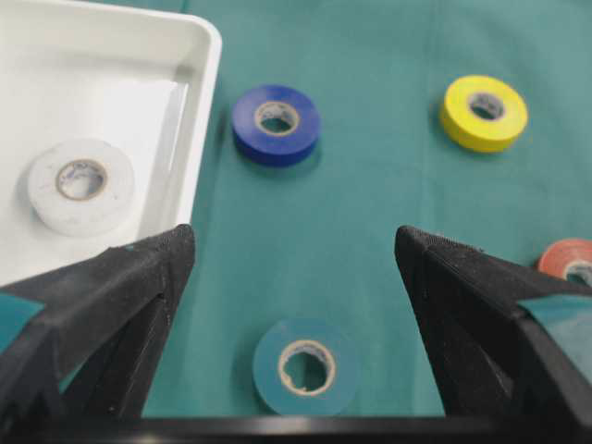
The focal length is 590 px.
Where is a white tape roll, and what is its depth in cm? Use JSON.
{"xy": [80, 180], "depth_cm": 45.0}
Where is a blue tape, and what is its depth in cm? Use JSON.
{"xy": [282, 148], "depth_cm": 47.5}
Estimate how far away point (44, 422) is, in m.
0.089
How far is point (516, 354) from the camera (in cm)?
9.1
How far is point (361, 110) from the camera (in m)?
0.527
